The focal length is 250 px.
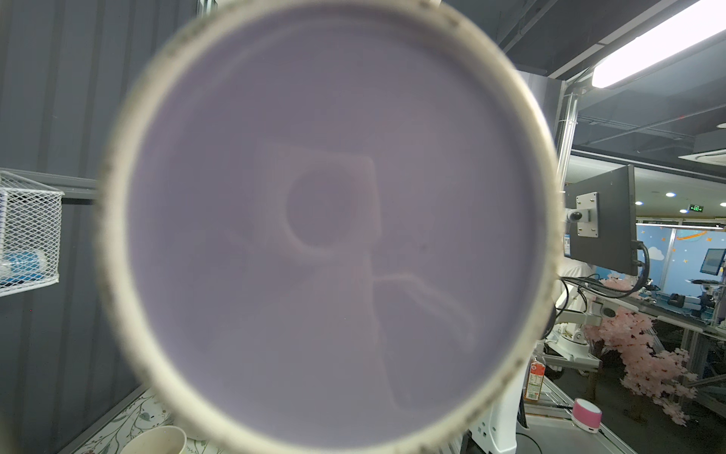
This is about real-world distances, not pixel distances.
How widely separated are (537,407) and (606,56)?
93.2cm

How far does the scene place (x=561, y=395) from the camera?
0.892 metres

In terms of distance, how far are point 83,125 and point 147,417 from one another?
0.558 meters

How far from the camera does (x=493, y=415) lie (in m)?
0.409

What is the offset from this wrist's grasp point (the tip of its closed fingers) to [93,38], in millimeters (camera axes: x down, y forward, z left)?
(-346, 332, 451)

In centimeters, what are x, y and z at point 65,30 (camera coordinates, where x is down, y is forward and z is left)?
(-28.2, 39.0, 45.5)

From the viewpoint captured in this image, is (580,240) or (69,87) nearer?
(69,87)

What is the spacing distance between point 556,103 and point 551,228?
91.0cm

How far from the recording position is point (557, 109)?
73.4cm

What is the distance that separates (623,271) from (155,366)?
836 millimetres

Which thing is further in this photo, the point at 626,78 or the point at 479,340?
the point at 626,78

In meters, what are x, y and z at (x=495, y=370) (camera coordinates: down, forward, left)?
(0.025, 0.048, -0.025)

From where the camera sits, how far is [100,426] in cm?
51.7

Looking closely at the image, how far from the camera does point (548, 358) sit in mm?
1109

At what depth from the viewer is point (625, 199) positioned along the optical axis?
1.888 feet

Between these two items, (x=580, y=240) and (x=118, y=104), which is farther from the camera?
(x=580, y=240)

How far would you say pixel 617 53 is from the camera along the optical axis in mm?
573

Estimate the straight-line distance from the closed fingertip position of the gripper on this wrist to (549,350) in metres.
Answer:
1.511

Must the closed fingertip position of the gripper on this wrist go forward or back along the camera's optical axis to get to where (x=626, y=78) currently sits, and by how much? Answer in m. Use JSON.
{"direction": "forward", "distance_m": 0.467}

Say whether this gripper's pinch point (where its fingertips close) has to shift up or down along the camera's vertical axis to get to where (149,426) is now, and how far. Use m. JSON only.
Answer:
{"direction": "down", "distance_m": 0.338}

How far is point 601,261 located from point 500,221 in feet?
2.819

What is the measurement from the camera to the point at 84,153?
431 millimetres

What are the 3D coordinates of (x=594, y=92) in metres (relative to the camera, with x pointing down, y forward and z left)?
(-0.322, 0.652, -0.593)

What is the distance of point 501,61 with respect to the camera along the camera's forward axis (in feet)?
0.204

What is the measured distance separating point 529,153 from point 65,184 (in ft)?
2.039

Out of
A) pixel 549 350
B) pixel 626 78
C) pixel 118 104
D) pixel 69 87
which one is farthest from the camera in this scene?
pixel 549 350

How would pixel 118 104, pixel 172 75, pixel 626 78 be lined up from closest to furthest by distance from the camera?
1. pixel 172 75
2. pixel 118 104
3. pixel 626 78
